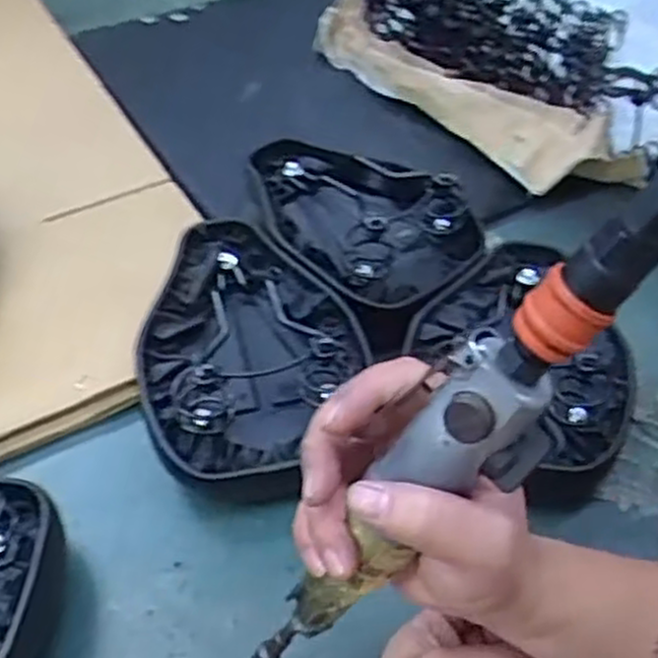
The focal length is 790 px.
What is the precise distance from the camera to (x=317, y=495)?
333mm

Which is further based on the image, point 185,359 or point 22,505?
point 185,359

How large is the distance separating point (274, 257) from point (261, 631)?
33.0 centimetres

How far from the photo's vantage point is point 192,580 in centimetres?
60.6

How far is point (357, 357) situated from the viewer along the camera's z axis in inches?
26.12

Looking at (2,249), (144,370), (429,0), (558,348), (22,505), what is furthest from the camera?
(429,0)

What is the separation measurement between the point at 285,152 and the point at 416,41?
0.27 meters

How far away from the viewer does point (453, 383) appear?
304 mm

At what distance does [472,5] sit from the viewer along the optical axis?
37.14 inches

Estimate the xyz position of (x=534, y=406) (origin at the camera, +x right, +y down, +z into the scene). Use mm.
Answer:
(76, 29, 292)

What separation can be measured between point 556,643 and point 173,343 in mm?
406

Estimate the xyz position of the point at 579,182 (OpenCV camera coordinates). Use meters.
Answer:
(0.278, -0.162, 0.874)

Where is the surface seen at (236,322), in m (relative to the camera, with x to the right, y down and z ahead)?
(-0.082, -0.006, 0.708)

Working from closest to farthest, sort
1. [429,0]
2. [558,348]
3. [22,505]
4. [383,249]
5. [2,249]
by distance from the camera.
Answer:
[558,348] → [22,505] → [383,249] → [2,249] → [429,0]

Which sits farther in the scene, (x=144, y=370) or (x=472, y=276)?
(x=472, y=276)

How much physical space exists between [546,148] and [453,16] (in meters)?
0.22

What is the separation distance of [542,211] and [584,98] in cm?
17.7

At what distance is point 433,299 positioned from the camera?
0.71m

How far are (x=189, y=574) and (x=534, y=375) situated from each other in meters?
0.41

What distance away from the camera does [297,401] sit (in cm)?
64.9

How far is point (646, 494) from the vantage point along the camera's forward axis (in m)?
0.63

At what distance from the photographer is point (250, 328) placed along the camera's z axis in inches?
27.75

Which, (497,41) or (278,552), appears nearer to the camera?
(278,552)
